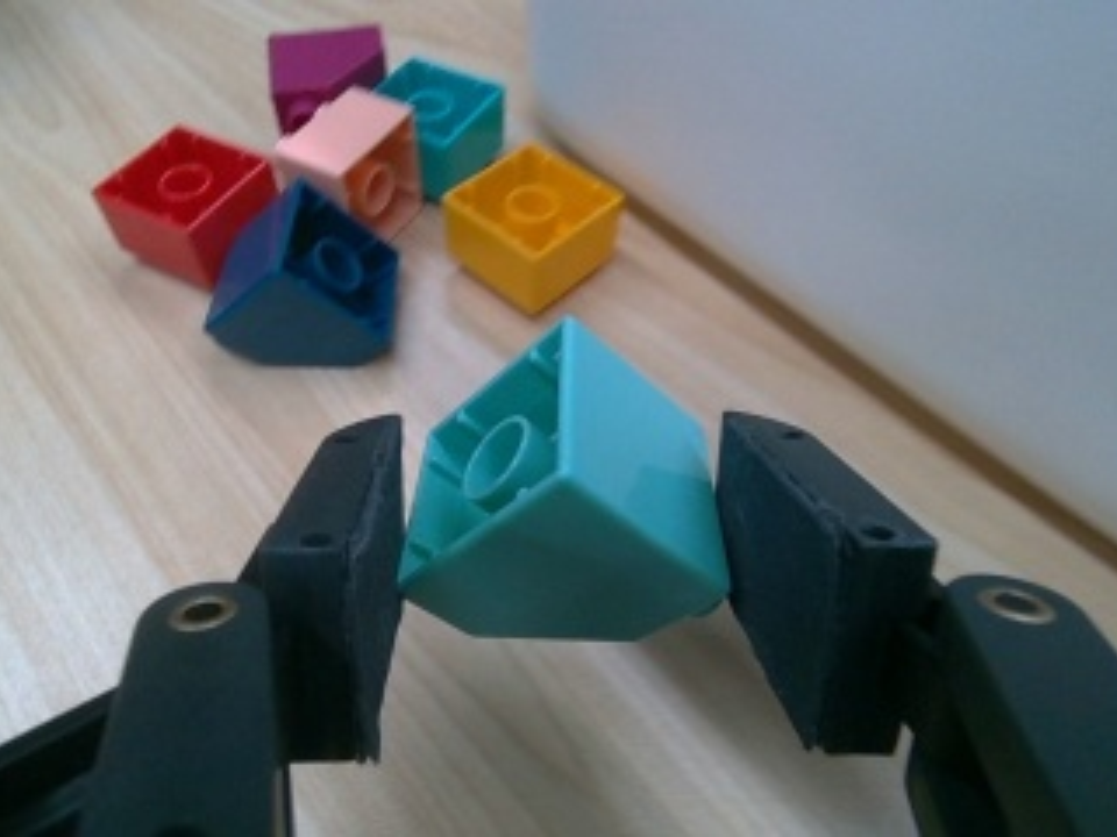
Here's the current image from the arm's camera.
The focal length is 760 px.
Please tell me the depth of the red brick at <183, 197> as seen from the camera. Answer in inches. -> about 7.3 in
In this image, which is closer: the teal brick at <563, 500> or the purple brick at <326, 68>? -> the teal brick
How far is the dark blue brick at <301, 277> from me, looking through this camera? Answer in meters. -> about 0.170 m
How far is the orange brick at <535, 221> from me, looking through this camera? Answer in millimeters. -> about 180 mm
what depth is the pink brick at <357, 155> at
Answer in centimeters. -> about 17.9 cm
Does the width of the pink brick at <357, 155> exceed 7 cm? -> no
